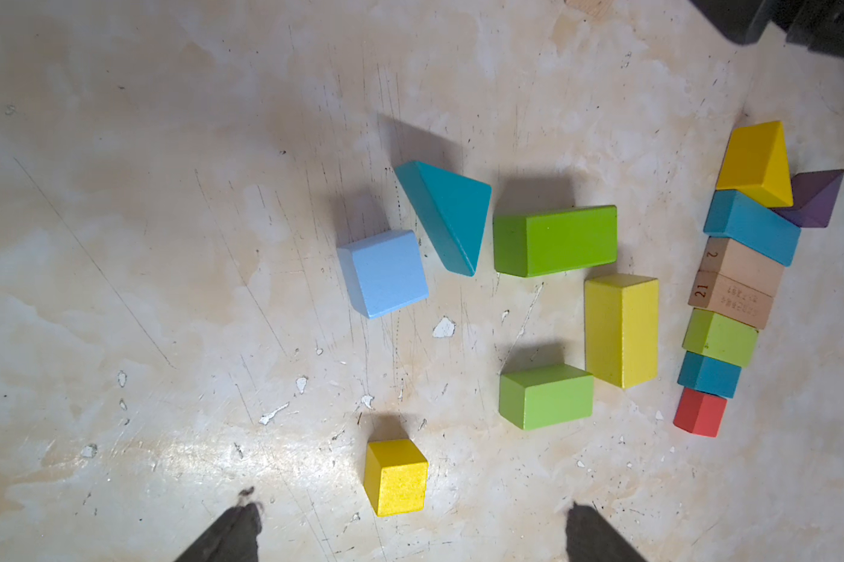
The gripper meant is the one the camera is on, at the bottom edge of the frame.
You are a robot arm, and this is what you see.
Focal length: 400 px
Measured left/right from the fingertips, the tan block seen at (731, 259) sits 0.234 meters right.
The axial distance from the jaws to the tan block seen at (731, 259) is 0.207 meters.
